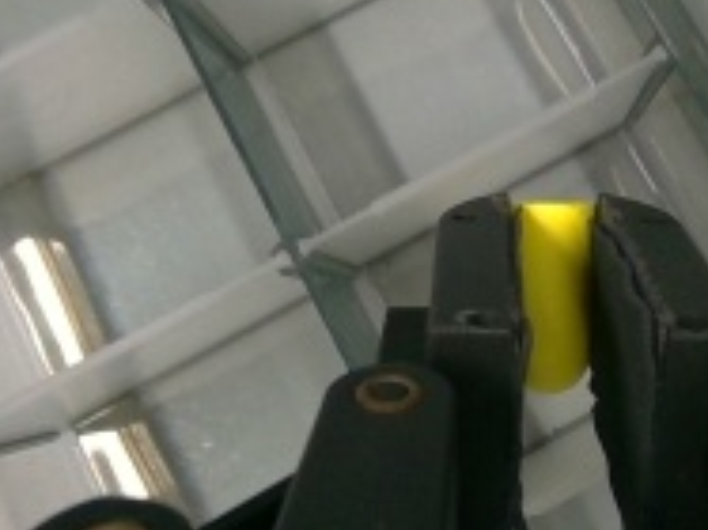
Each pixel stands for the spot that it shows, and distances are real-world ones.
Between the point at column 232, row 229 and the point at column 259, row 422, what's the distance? A straight line from the point at column 232, row 229 to the point at column 259, row 422 would be 4 cm long.
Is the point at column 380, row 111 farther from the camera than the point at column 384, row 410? yes
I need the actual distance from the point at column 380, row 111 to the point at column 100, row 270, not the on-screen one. The point at column 100, row 270 lies at a distance from the point at column 380, row 111 of about 6 cm.
